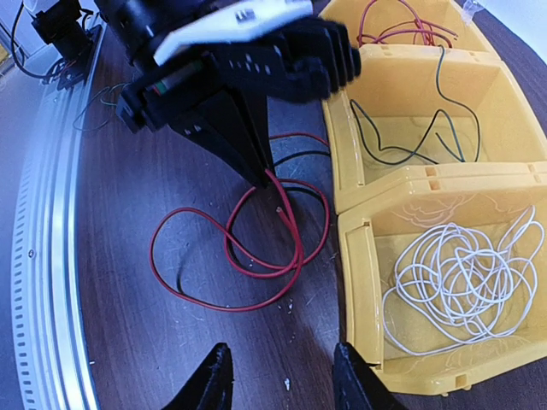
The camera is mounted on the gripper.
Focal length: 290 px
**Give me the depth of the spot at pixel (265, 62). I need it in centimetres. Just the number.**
8.6

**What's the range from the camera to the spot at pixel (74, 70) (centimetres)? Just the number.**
38.7

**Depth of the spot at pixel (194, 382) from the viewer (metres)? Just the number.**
0.066

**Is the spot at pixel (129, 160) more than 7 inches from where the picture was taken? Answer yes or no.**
Yes

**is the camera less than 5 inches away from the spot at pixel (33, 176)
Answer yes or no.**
No

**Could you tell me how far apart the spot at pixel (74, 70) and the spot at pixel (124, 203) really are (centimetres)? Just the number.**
32.9

